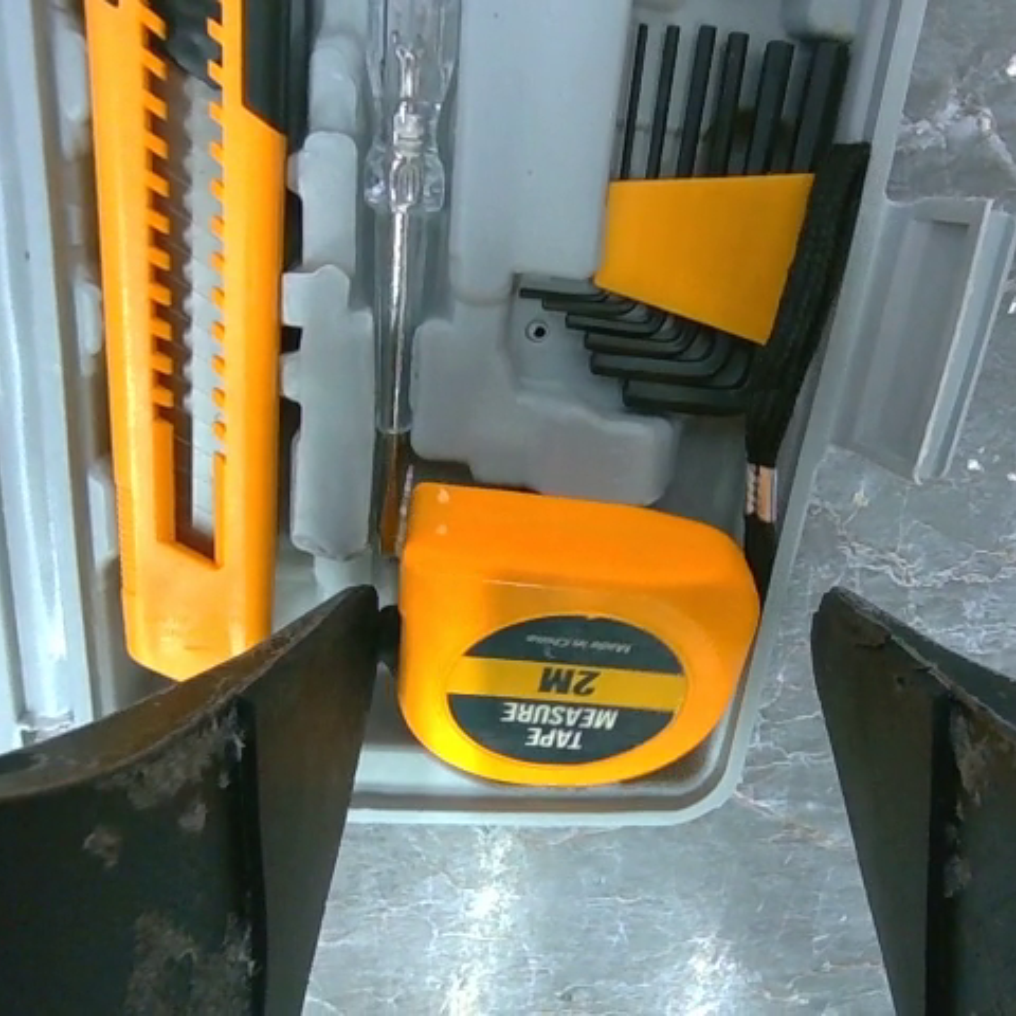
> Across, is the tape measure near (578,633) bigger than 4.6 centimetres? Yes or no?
yes
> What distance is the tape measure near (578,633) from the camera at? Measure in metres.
0.13 metres
